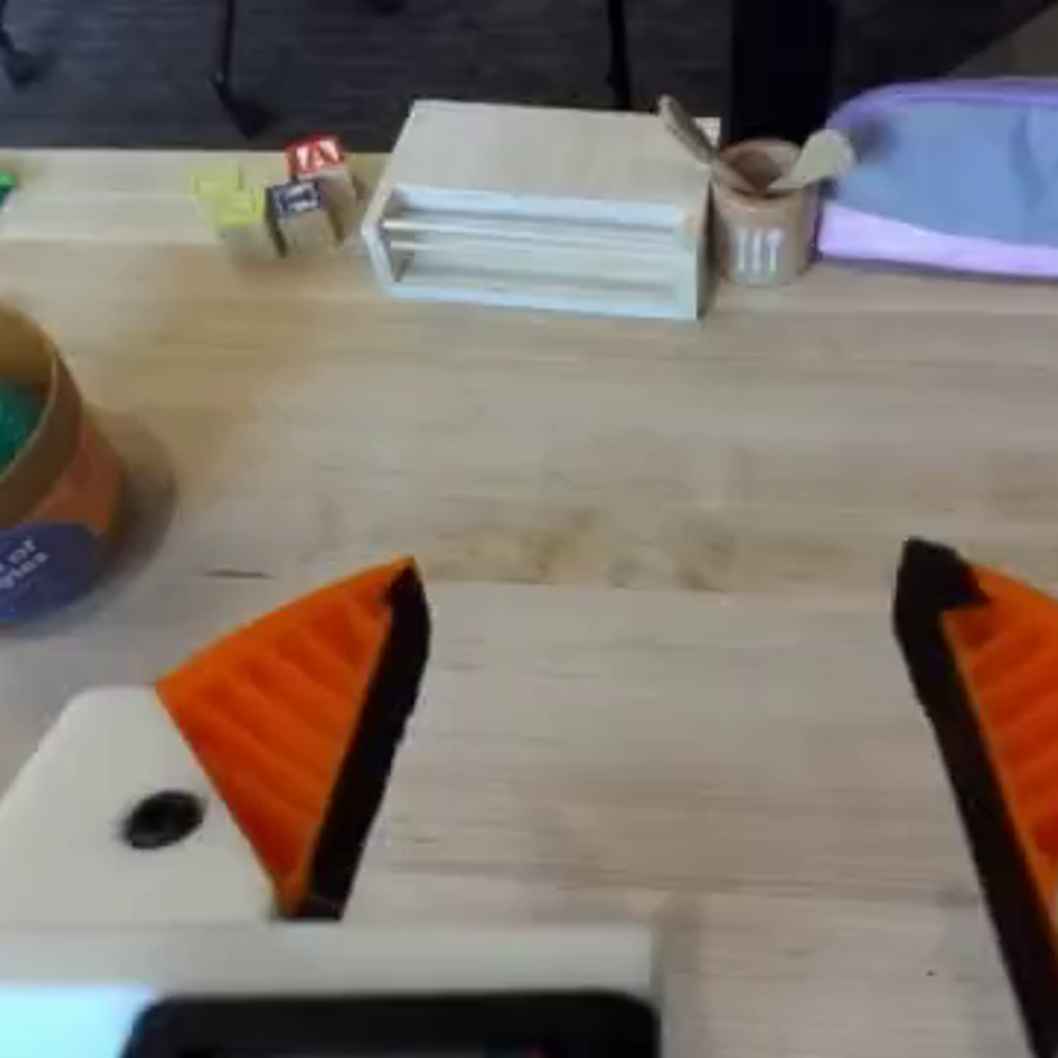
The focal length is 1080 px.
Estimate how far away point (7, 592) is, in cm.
49.0
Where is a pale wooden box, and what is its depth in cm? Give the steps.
Location: (539, 204)
Opposite edges: (374, 194), (705, 221)
Size in pixels = sqrt((705 - 374)^2 + (221 - 194)^2) = 332 px
Real size ≈ 19.0 cm
Distance = focal length * real size / size in pixels = 1080 * 19.0 / 332 = 61.8 cm
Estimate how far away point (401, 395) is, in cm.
60.3
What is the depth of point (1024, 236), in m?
0.615
